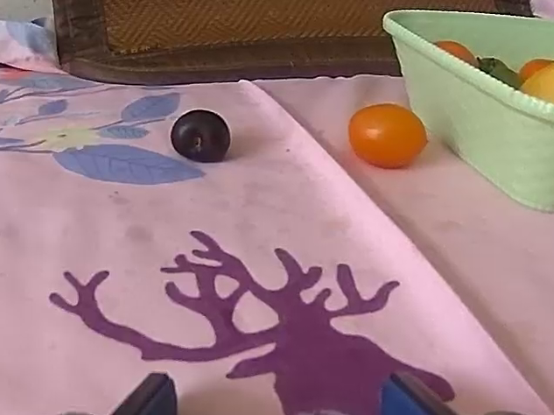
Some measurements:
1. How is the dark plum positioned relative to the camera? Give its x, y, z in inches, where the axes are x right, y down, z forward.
-1.5, -1.7, 11.1
